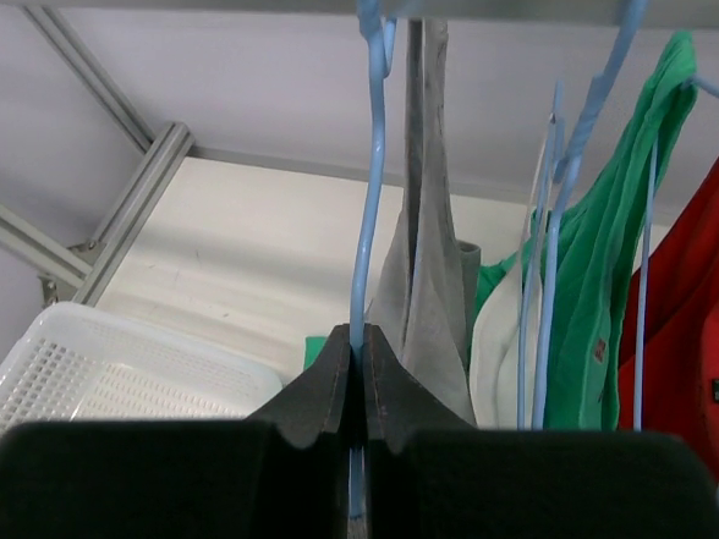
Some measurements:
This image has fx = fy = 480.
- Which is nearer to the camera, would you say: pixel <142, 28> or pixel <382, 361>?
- pixel <382, 361>
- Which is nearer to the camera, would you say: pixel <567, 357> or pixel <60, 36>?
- pixel <567, 357>
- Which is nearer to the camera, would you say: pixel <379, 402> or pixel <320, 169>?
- pixel <379, 402>
